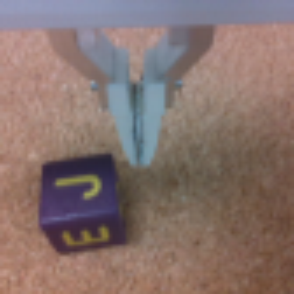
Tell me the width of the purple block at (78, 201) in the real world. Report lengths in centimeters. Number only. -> 3.4
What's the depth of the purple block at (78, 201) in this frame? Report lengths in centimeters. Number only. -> 16.3
